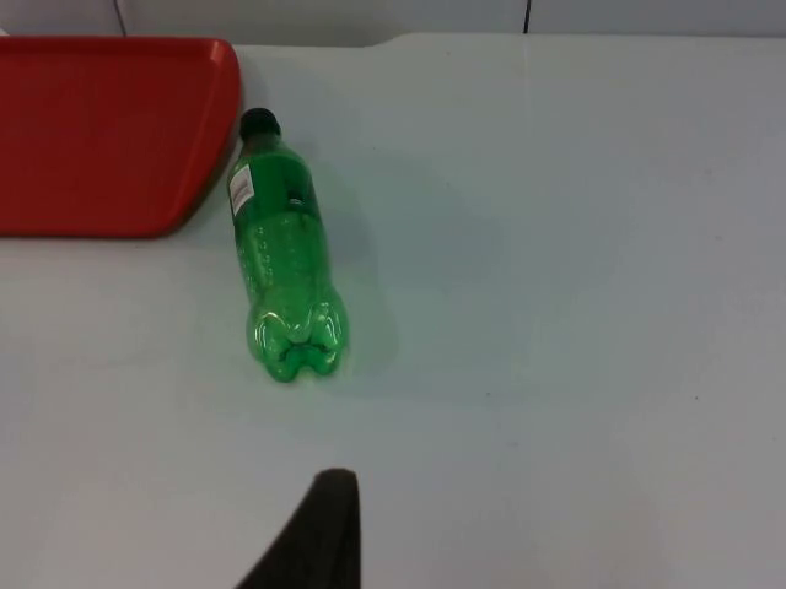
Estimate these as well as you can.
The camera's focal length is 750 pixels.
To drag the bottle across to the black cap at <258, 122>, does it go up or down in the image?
Up.
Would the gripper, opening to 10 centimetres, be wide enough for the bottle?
Yes.
